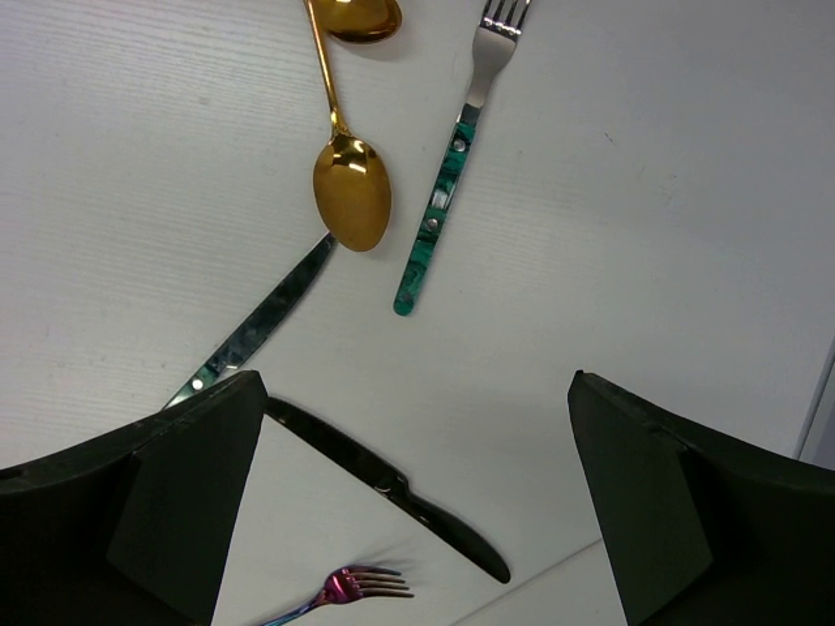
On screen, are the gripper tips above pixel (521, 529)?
Yes.
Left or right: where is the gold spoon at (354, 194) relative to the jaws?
Left.
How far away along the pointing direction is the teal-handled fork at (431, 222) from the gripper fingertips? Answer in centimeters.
15.0 cm.
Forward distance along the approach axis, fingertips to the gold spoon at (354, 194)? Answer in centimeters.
14.8 cm.
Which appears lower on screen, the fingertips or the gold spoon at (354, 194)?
The fingertips.
